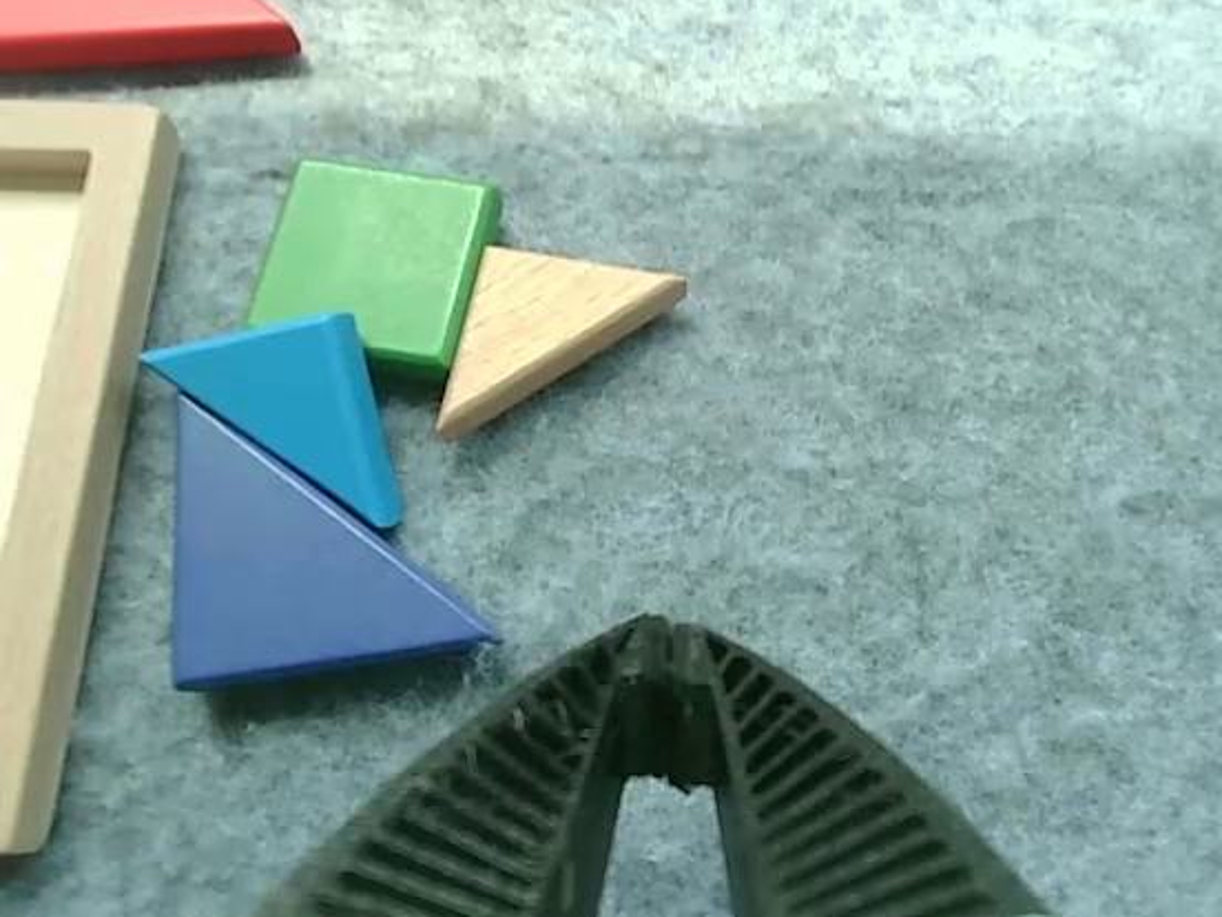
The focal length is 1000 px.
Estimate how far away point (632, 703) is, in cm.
11.2
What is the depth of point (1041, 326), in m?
0.181
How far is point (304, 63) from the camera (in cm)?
18.9
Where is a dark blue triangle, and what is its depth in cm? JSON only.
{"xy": [291, 577], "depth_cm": 14.9}
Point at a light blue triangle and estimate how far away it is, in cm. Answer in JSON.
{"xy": [299, 402], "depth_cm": 15.5}
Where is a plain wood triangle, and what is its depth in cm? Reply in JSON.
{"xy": [545, 322], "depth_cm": 16.4}
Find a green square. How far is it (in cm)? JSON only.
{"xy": [379, 255], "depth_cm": 16.6}
